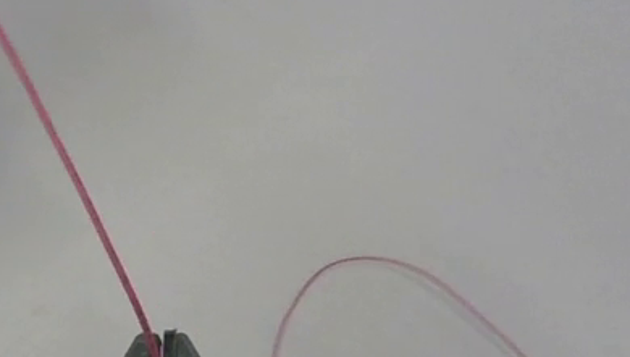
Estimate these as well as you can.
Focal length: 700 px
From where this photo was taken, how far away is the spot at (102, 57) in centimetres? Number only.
41.2
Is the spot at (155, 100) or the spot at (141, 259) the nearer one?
spot at (141, 259)
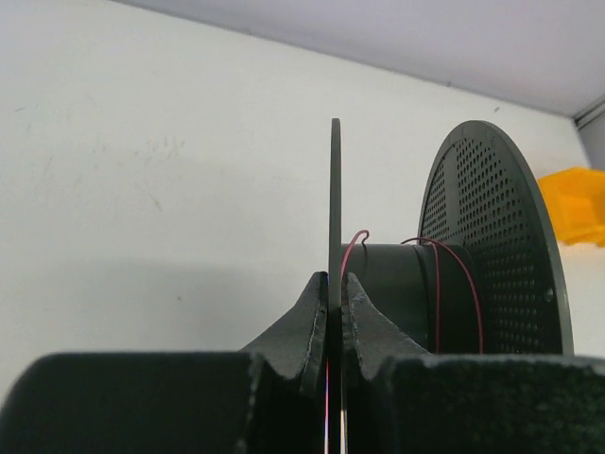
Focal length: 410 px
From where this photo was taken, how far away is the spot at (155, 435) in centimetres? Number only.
3.1
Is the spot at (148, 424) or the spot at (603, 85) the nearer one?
spot at (148, 424)
